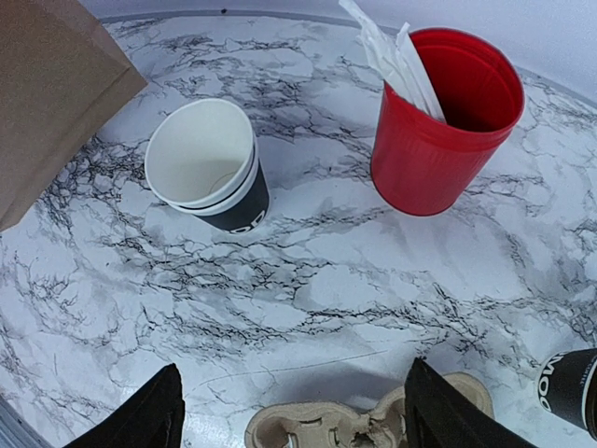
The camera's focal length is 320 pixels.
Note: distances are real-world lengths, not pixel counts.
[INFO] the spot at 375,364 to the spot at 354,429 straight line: 6.9 centimetres.
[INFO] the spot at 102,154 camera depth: 39.7 centimetres.
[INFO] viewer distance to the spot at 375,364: 27.5 centimetres.
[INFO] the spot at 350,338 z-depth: 28.6 centimetres.
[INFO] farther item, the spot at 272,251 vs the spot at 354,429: The spot at 272,251.
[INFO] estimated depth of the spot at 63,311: 33.1 centimetres.
